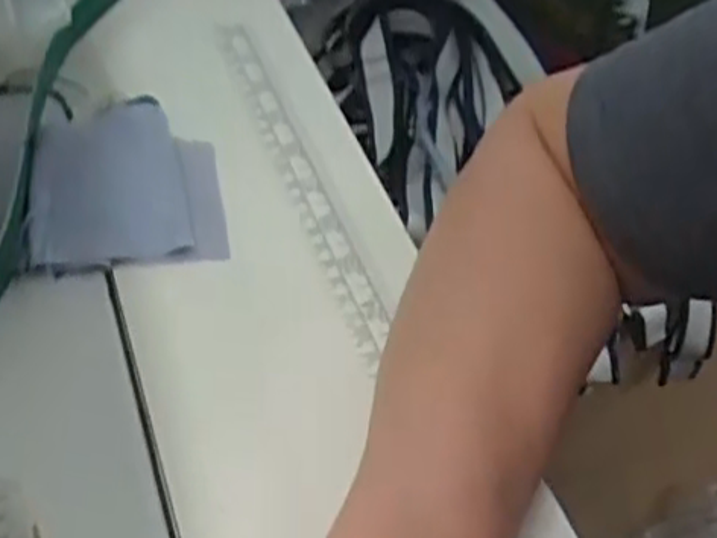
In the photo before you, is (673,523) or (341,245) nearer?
(341,245)

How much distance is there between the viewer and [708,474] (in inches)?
45.39

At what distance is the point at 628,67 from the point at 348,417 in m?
0.160

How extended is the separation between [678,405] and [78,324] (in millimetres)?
821

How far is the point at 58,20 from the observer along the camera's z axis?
380mm

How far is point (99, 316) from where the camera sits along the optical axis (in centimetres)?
36.6

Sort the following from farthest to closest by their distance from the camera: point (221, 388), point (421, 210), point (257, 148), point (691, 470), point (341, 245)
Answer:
point (691, 470)
point (421, 210)
point (257, 148)
point (341, 245)
point (221, 388)

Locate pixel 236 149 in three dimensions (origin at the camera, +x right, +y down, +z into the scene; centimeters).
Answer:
(-5.4, -5.3, 43.0)

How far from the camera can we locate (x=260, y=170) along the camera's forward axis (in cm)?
42.9

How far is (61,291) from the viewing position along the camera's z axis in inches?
14.61

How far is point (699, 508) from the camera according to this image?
1169 mm

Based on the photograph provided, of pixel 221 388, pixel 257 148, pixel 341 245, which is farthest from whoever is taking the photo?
pixel 257 148

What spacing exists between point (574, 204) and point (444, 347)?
0.077 meters

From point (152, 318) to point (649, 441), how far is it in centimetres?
81.7

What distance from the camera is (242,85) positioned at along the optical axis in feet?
1.534

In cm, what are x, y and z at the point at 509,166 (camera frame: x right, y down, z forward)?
(5.7, -3.9, 36.1)

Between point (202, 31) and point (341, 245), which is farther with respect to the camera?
point (202, 31)

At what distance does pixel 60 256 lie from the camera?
14.79 inches

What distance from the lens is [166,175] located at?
405 mm

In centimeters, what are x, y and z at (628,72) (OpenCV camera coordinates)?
(9.2, -6.7, 32.7)

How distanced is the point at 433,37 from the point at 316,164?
38.5cm

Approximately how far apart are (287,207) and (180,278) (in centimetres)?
6.0

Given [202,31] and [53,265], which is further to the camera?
[202,31]
